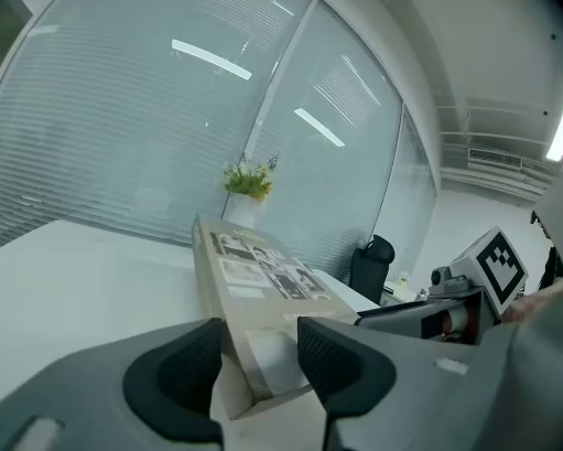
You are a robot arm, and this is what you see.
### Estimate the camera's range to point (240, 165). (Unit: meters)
0.585 m.

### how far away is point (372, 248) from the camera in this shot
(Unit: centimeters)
112.7 cm.

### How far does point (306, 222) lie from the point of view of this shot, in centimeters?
85.1 cm.

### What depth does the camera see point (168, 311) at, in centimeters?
22.9 cm.

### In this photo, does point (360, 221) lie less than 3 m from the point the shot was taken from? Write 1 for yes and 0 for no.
1

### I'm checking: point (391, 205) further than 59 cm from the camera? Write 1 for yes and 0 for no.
1

